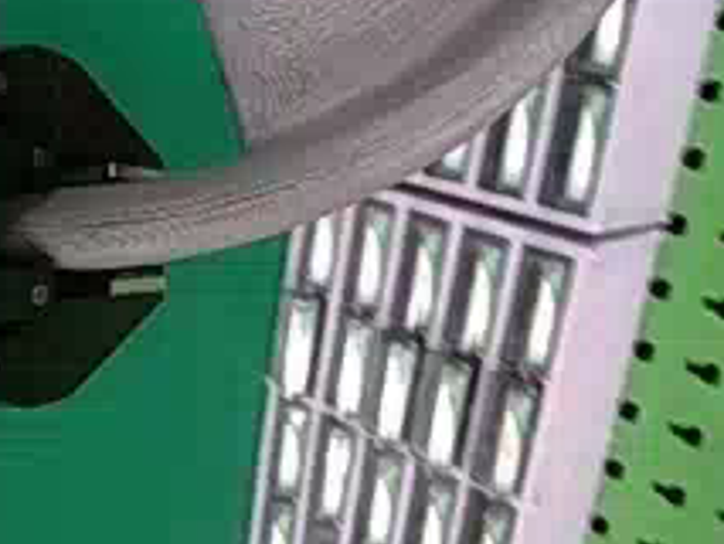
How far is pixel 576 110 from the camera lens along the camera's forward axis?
40.3 centimetres

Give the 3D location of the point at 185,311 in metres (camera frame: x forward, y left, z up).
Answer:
(0.491, 0.111, -0.024)

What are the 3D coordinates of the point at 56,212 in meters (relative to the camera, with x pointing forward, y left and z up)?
(0.128, 0.050, 0.010)

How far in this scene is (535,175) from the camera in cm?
42.3

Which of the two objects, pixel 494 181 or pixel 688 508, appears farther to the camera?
pixel 688 508

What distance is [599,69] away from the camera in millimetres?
386

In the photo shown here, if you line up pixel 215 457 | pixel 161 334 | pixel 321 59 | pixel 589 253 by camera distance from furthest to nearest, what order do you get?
1. pixel 215 457
2. pixel 161 334
3. pixel 589 253
4. pixel 321 59

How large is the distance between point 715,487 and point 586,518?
0.337 ft

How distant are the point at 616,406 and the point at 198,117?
0.37 meters

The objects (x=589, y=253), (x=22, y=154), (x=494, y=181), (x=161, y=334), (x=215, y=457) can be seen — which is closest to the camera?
(x=22, y=154)

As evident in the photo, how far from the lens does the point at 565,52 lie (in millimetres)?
138

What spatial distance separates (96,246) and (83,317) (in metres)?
0.02

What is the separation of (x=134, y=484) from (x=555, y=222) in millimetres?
318

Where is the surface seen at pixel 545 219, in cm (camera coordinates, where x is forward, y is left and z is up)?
(42.2, -10.8, 3.1)

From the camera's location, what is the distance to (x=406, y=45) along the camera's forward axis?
0.14 m

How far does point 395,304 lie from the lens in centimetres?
48.6

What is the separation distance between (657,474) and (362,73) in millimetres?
500

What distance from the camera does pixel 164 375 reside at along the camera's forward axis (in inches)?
19.54

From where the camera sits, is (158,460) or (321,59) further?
(158,460)

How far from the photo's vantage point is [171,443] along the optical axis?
1.704 ft

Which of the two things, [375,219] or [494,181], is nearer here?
[494,181]

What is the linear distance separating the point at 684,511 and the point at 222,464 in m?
0.35

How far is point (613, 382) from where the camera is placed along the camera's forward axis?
0.53 meters
